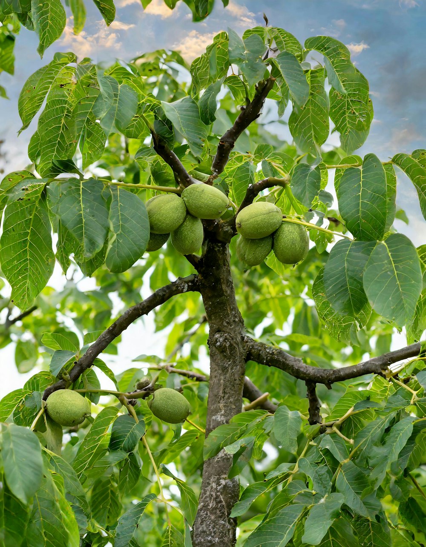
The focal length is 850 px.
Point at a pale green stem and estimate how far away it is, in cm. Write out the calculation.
Position in the image: (143, 186)
Edges: (97, 179), (180, 191)
Size in pixels = sqrt((180 - 97)**2 + (191 - 179)**2) = 84 px
True size ~ 8.8 cm
Distance = focal length * true size / size in pixels = 850 * 8.8 / 84 = 89.0 cm
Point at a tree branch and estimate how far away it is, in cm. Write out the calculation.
Position in the image: (323, 374)
Edges: (247, 359), (416, 354)
Size in pixels = sqrt((416 - 247)**2 + (359 - 354)**2) = 169 px
True size ~ 19.3 cm
Distance = focal length * true size / size in pixels = 850 * 19.3 / 169 = 97.1 cm
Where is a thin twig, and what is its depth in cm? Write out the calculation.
Position in the image: (239, 127)
Edges: (208, 182), (271, 77)
Size in pixels = sqrt((271 - 208)**2 + (182 - 77)**2) = 122 px
True size ~ 13.4 cm
Distance = focal length * true size / size in pixels = 850 * 13.4 / 122 = 93.4 cm
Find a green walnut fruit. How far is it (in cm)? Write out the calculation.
Position in the image: (205, 201)
Edges: (182, 193), (227, 208)
Size in pixels = sqrt((227 - 182)**2 + (208 - 193)**2) = 47 px
True size ~ 4.9 cm
Distance = focal length * true size / size in pixels = 850 * 4.9 / 47 = 88.6 cm
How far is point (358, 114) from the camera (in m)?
0.931
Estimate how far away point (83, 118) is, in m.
0.873
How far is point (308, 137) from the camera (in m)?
0.945
